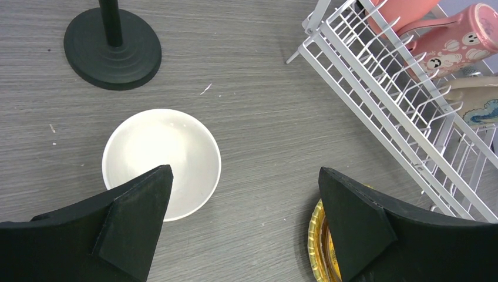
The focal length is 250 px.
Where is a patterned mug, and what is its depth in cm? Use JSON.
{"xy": [460, 41], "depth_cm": 38.9}
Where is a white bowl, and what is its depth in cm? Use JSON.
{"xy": [161, 137], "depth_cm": 29.9}
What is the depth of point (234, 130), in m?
0.359
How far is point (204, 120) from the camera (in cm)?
34.7
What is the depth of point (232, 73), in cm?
38.1
